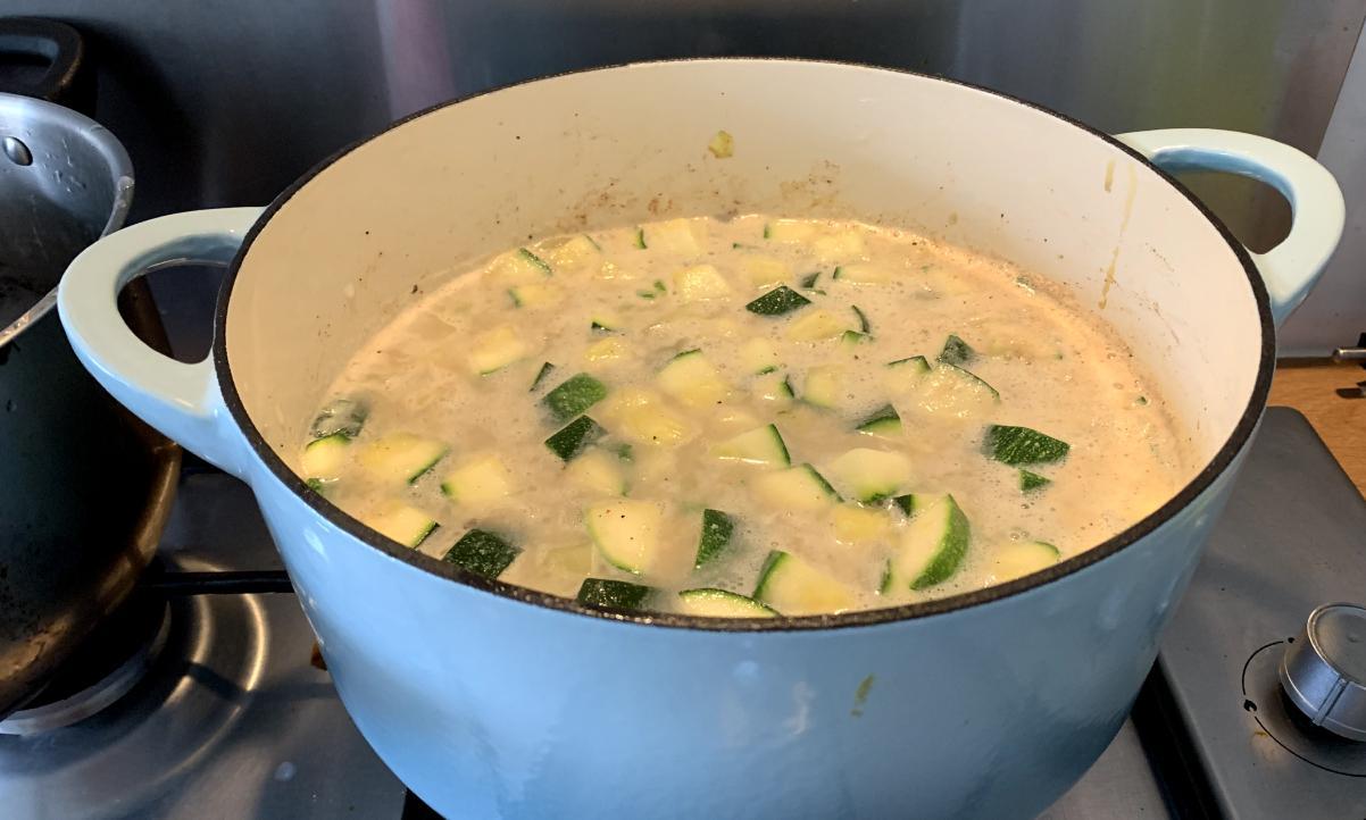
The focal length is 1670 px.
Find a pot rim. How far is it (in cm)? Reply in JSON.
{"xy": [761, 622], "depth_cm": 35.0}
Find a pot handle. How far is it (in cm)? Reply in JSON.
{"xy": [134, 360], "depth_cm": 41.9}
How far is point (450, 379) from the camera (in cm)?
55.9
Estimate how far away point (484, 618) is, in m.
0.362
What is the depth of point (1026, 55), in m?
0.614
